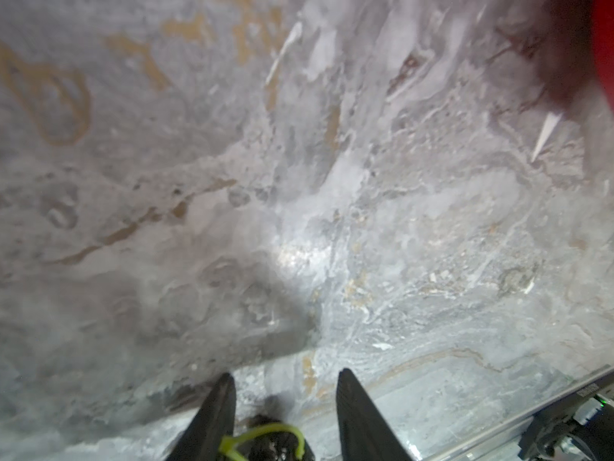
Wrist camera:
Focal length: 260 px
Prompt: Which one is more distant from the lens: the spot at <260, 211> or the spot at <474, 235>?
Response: spot at <474, 235>

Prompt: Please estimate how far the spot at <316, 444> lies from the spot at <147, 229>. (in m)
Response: 0.133

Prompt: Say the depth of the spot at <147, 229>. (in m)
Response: 0.063

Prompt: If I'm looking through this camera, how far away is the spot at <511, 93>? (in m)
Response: 0.102

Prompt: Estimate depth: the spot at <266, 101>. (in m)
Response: 0.065

